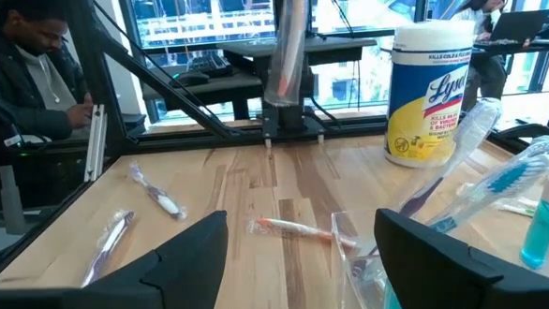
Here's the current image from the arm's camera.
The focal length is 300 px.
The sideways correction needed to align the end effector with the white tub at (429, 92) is 20.7 cm right.
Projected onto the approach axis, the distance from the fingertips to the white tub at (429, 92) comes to 35.0 cm.
